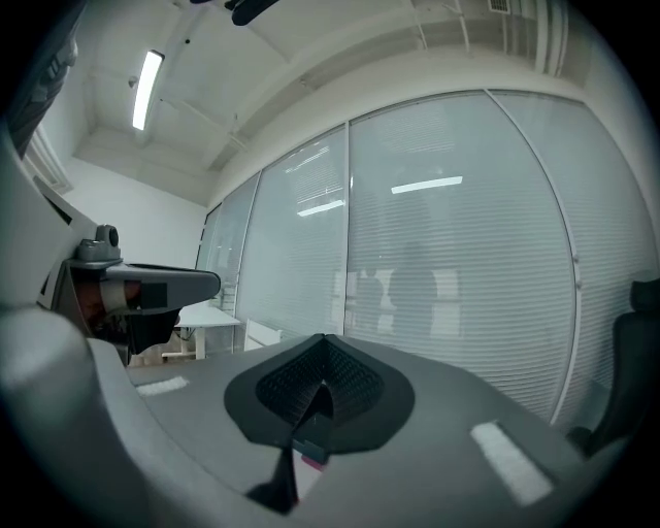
Question: From this vantage point, how far off is the surface at x=421, y=206 (centimetres)? Tell me briefly.
Answer: Around 59.6 centimetres.

Question: What's the distance to the surface at x=393, y=285 from the camera position (centimetres)? Tell me briefly.
Answer: It's roughly 61.5 centimetres from the lens.

Question: Find the depth of the surface at x=193, y=204. (in centimetres) Tell me briefly.
Answer: Close to 223.6 centimetres.

Question: What distance separates the surface at x=279, y=213 from the camera (centimetres)? Tell me briefly.
Answer: Around 109.7 centimetres.

